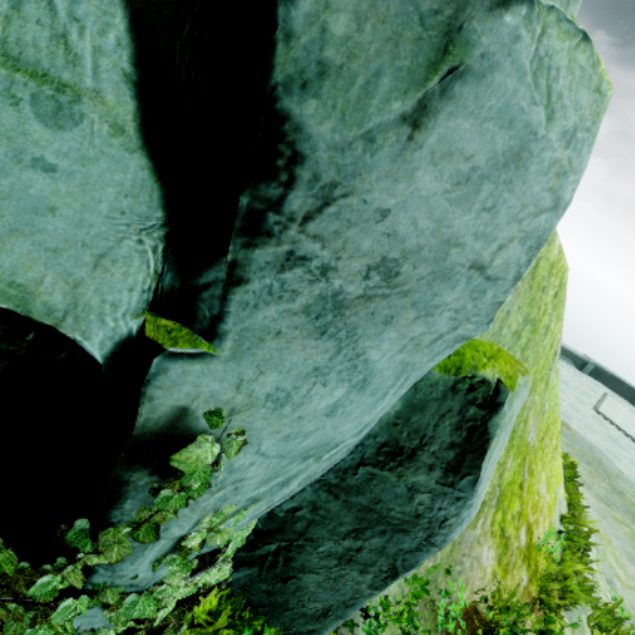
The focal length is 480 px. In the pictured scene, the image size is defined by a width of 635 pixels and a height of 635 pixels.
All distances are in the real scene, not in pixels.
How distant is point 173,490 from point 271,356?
2.70 feet

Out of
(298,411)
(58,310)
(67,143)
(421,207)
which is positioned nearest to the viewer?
(67,143)

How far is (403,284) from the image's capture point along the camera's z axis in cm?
225

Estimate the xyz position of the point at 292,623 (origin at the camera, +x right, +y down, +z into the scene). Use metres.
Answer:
(-0.19, 2.42, 3.70)

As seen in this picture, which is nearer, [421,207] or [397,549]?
[421,207]

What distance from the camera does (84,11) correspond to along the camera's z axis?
1.69 metres

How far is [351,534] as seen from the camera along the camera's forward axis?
343 cm

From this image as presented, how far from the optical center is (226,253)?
193 centimetres

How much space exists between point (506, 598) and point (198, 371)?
15.4 feet

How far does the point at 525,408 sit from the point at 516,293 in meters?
1.43

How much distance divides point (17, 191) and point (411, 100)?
4.70 feet

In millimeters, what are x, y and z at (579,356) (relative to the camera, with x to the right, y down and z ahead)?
(15473, 2329, 27265)

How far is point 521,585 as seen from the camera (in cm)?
563

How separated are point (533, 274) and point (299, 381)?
3968mm

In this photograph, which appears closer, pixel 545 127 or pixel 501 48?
pixel 501 48

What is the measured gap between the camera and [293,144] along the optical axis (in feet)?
5.77

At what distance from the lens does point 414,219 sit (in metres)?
2.05

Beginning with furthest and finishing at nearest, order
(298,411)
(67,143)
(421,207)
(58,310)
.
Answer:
(298,411) → (421,207) → (58,310) → (67,143)

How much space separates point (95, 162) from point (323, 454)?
2.00m

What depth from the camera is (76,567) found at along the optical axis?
2428mm

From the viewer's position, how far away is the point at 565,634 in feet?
19.8

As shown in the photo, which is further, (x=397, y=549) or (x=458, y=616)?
(x=458, y=616)

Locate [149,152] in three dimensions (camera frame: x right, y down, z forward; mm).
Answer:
(-640, -630, 1883)
